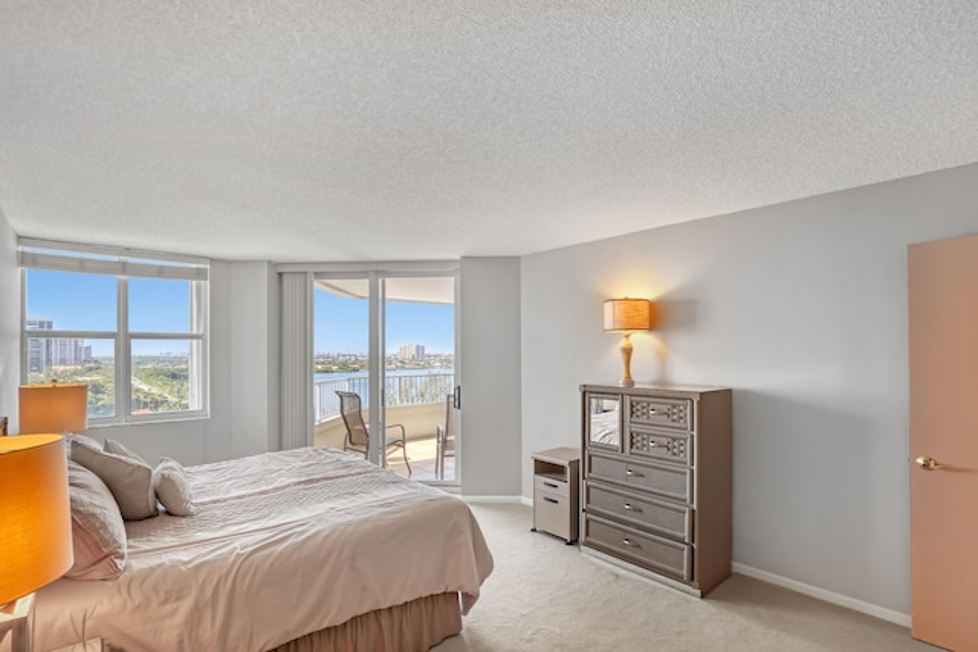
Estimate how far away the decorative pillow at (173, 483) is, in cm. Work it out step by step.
Opposite edges: (165, 457), (178, 516)
True span ≈ 31.1 cm
Span in the image = √((178 − 165)² + (516 − 457)²) = 60 px
Focal length ≈ 520 px
Depth = focal length × true span / span in the image = 520 × 31.1 / 60 = 269.5 cm
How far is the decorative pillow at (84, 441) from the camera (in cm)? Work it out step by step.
Opposite edges: (65, 450), (102, 445)
True span ≈ 19.7 cm
Span in the image = √((102 − 65)² + (450 − 445)²) = 37 px
Depth = focal length × true span / span in the image = 520 × 19.7 / 37 = 276.9 cm
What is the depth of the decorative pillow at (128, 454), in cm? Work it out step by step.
Opposite edges: (103, 449), (148, 464)
True span ≈ 27.0 cm
Span in the image = √((148 − 103)² + (464 − 449)²) = 47 px
Depth = focal length × true span / span in the image = 520 × 27.0 / 47 = 298.7 cm
